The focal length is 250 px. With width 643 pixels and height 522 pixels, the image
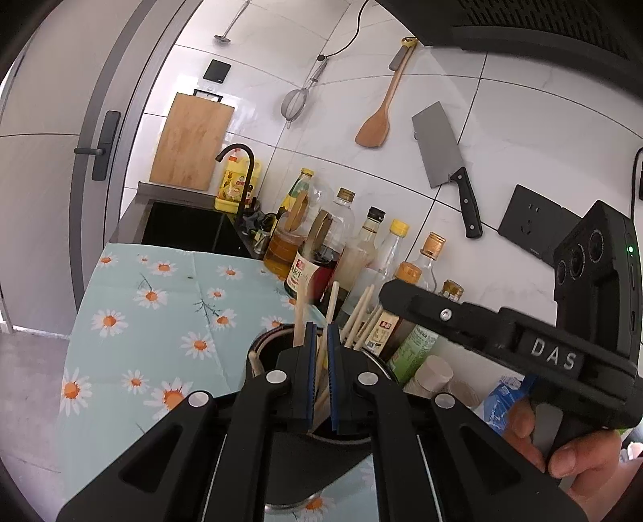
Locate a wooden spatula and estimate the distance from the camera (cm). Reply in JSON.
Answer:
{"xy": [375, 124], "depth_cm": 52.2}

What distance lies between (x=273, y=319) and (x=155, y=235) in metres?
0.680

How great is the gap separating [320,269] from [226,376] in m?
0.293

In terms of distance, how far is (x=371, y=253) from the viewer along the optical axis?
0.463m

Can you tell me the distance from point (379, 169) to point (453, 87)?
266 millimetres

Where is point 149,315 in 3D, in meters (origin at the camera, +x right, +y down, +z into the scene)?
(-0.267, 0.071, 0.308)

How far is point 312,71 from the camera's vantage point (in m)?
0.815

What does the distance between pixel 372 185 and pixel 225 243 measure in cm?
59.0

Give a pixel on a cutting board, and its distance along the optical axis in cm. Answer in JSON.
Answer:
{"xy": [189, 144], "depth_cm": 75.6}

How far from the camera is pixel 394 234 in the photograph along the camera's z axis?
41.8cm

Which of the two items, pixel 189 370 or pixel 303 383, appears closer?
pixel 303 383

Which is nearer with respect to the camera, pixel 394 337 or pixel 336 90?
pixel 394 337

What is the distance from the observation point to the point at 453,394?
0.286m

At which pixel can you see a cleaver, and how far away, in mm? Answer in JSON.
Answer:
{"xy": [442, 148], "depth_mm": 385}

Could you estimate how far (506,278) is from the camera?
11.96 inches

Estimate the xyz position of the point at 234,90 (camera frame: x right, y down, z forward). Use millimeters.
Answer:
(-350, -695, 743)

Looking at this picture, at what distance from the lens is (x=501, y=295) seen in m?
0.308

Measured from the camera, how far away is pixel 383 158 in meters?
0.515

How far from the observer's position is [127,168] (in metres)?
0.679

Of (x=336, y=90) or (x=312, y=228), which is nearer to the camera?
(x=312, y=228)

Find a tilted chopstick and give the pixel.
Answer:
(333, 297)
